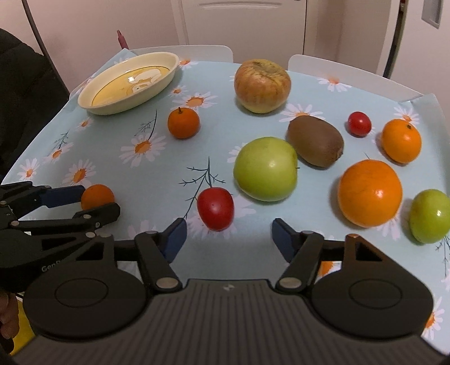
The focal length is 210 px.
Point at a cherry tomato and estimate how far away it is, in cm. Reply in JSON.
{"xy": [214, 202], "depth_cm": 16.1}
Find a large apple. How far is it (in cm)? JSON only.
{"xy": [264, 173], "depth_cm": 15.4}
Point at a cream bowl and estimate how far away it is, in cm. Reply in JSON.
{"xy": [141, 75], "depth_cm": 36.3}
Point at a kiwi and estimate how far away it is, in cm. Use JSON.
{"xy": [317, 142], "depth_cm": 18.5}
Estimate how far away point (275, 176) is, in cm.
15.3
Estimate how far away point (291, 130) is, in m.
0.207
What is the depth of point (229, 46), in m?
1.149
